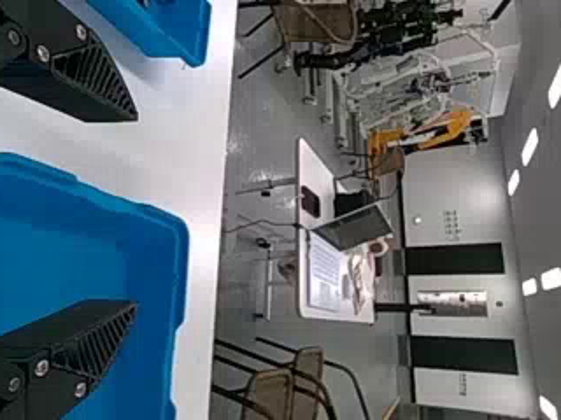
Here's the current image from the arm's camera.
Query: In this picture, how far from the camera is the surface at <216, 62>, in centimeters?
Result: The depth is 69.1 cm.
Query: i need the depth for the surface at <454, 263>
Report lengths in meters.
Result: That's 7.369 m.
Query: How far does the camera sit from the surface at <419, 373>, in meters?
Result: The surface at <419, 373> sits about 7.314 m away.
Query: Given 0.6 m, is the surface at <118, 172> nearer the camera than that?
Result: Yes
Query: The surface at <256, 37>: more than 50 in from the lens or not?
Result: Yes
